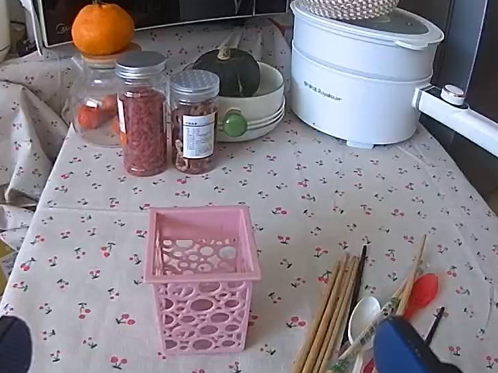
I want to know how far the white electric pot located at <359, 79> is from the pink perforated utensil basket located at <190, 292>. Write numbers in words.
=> thirty-nine centimetres
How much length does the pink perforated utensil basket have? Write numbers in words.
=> twelve centimetres
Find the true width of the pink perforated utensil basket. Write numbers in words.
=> seven centimetres
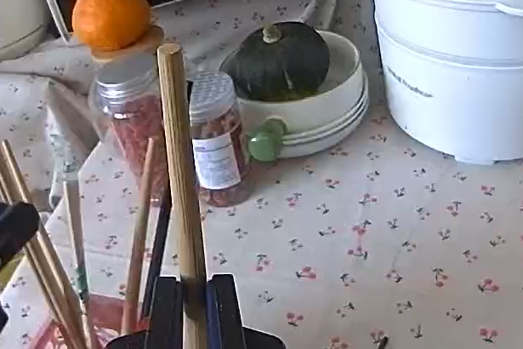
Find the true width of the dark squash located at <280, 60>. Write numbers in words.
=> eleven centimetres
